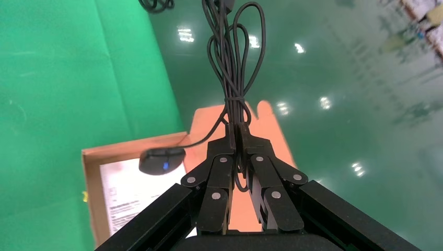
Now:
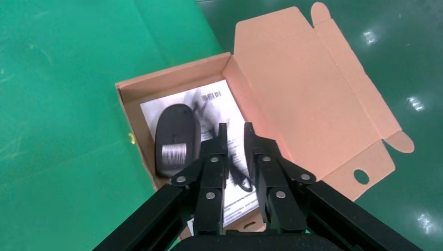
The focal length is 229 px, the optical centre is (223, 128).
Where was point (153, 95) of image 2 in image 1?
[113, 159]
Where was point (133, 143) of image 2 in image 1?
[85, 201]
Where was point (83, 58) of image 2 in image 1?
[56, 117]
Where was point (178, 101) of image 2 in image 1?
[135, 165]
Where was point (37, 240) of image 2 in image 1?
out of view
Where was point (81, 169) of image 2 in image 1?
[27, 223]
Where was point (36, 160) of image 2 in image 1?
out of view
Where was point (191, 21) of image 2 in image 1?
[161, 95]
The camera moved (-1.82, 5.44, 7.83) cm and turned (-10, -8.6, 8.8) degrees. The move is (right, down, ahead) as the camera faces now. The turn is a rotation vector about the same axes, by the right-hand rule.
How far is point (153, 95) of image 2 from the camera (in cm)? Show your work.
In image 1: (113, 159)
Lens distortion: small
With the camera's turn undone = (113, 159) rotated by (10, 8.6, -8.8) degrees = (156, 131)
Disparity in y = 131 - 95 = 36 px
Pixels from centre = 131 - 128 = 3 px
Depth = (focal length * move down - pixels from centre * move ahead) / disparity = (229 * 5.44 - 3 * 7.83) / 36 = (1245.76 - 23.49) / 36 = 1222.27 / 36 = 34.0 cm
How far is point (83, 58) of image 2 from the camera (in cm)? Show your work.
In image 1: (56, 117)
Lens distortion: small
With the camera's turn undone = (56, 117) rotated by (10, 8.6, -8.8) degrees = (99, 101)
Disparity in y = 101 - 58 = 43 px
Pixels from centre = 101 - 128 = -27 px
Depth = (focal length * move down - pixels from centre * move ahead) / disparity = (229 * 5.44 - (-27) * 7.83) / 43 = (1245.76 - (-211.41)) / 43 = 1457.17 / 43 = 33.9 cm
